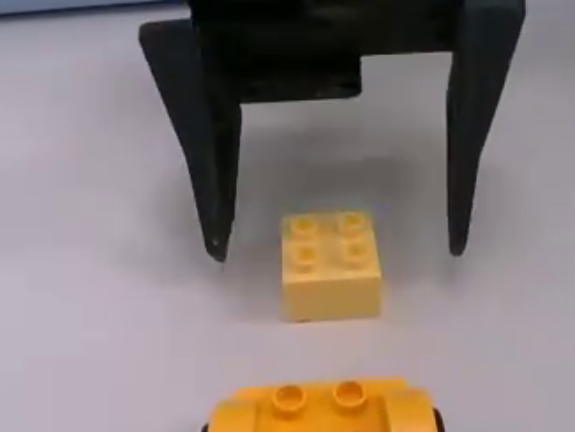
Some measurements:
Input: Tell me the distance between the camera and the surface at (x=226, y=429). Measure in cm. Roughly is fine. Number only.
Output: 16
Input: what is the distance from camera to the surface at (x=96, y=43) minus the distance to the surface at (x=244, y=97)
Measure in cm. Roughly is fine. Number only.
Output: 16
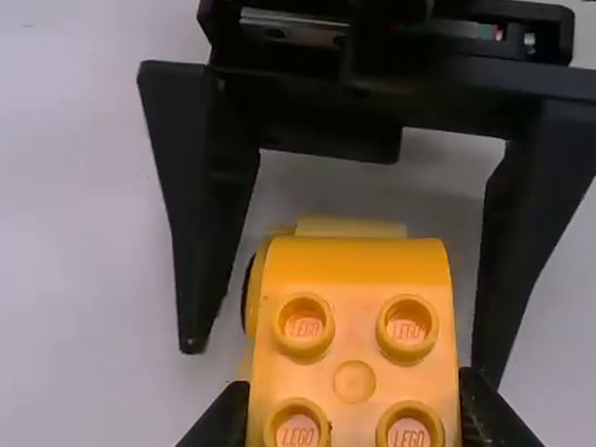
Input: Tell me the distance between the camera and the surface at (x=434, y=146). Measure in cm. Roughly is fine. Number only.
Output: 22
